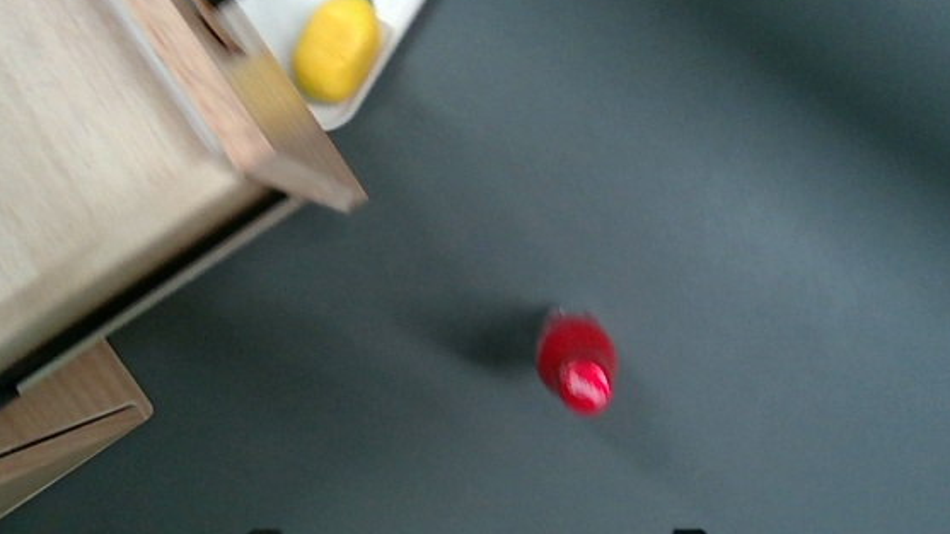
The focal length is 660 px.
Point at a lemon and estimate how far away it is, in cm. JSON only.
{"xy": [336, 50], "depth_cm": 47.0}
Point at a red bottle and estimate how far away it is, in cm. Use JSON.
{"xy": [575, 354], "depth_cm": 37.4}
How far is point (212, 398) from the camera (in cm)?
55.3
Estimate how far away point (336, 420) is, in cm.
55.2
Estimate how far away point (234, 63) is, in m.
0.248
